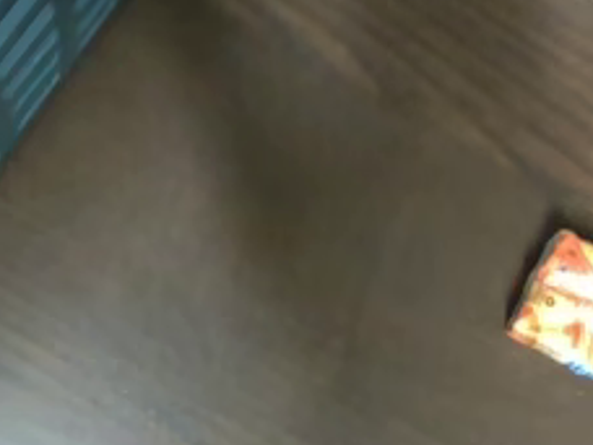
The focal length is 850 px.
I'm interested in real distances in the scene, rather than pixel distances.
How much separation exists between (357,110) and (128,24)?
0.347 ft

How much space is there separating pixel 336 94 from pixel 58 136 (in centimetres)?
12.1

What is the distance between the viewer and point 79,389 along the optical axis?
0.354m

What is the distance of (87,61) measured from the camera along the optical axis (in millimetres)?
377

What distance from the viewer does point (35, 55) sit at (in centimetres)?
29.6

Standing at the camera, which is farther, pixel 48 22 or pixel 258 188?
pixel 258 188

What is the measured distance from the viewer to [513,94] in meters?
0.404

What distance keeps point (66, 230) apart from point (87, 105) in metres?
0.054

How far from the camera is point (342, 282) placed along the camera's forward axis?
14.82 inches

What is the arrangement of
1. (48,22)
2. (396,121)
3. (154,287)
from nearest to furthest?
(48,22), (154,287), (396,121)

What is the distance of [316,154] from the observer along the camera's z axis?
0.385 m

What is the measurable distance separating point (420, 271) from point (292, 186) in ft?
0.227

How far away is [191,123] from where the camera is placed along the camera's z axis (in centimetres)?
37.9

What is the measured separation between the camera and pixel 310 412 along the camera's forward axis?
365 millimetres

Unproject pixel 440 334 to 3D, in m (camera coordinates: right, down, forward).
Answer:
(0.066, 0.051, 0.379)

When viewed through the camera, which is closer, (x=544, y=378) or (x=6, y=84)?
(x=6, y=84)

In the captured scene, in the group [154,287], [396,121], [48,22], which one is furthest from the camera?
[396,121]

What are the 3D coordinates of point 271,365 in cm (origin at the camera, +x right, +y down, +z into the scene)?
(-1.0, 6.2, 36.6)

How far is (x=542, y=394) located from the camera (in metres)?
0.381

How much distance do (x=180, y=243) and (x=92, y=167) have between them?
0.158 feet

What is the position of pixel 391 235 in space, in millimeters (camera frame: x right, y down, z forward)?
(44, 6, 383)

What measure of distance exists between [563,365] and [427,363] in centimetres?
6.7
